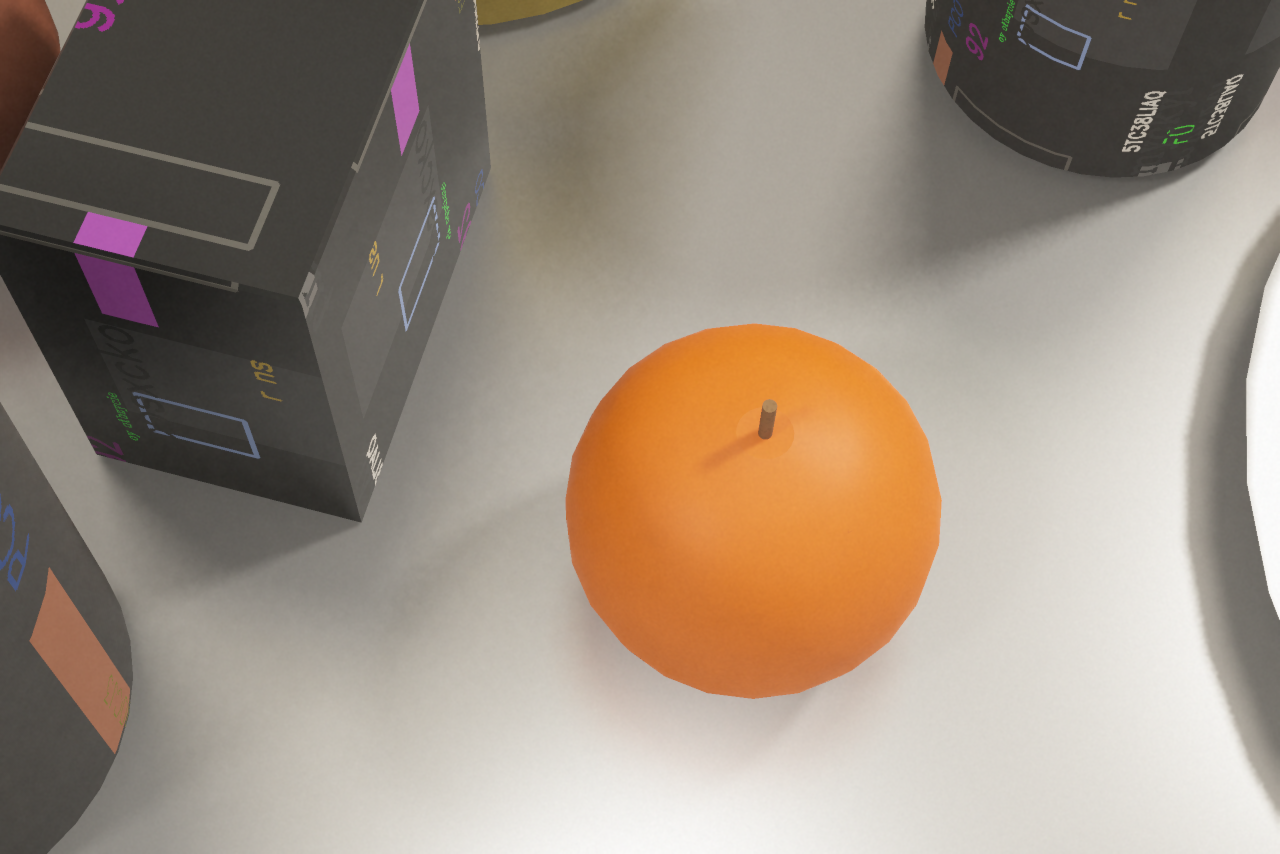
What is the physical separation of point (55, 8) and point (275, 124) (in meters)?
0.148

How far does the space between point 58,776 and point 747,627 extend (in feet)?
0.406

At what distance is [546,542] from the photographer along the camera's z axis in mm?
391

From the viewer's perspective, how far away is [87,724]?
34.4 centimetres

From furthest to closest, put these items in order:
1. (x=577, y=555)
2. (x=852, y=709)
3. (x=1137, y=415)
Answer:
1. (x=1137, y=415)
2. (x=852, y=709)
3. (x=577, y=555)

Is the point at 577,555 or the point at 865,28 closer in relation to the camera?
the point at 577,555

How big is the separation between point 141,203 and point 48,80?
31mm

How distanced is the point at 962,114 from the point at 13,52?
0.205 m

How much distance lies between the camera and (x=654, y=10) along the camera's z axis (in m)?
0.452

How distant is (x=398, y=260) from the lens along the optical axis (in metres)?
0.369

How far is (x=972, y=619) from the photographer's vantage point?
1.264 feet

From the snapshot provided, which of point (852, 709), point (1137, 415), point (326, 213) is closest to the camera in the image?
point (326, 213)

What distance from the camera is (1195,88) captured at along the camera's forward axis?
39.9cm

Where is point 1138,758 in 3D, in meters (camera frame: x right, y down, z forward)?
(0.096, 0.064, 0.373)

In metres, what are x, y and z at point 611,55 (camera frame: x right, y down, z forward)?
(-0.007, -0.085, 0.446)

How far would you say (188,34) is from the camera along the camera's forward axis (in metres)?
0.337

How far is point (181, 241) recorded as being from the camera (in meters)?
0.318

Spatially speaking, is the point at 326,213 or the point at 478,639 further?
the point at 478,639

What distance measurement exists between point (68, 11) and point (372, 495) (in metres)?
0.145

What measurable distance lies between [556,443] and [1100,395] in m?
0.115

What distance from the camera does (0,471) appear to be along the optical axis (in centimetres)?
28.9

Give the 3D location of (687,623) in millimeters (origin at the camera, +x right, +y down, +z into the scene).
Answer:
(8, 34, 334)
